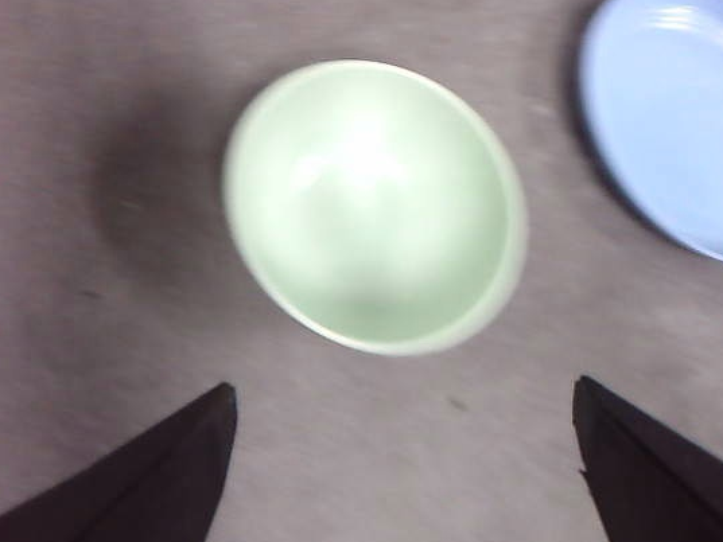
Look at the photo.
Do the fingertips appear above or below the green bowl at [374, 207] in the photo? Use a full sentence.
In the photo, the fingertips are below the green bowl at [374, 207].
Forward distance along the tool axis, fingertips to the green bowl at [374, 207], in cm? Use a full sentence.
Along where the gripper points, the separation between its tips and the green bowl at [374, 207] is 21.0 cm.
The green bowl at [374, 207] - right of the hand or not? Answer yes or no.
no
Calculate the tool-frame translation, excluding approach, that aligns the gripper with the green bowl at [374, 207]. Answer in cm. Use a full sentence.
In gripper coordinates, pointing the fingers straight at the green bowl at [374, 207] calls for a shift of 1.8 cm to the left and 2.2 cm down.
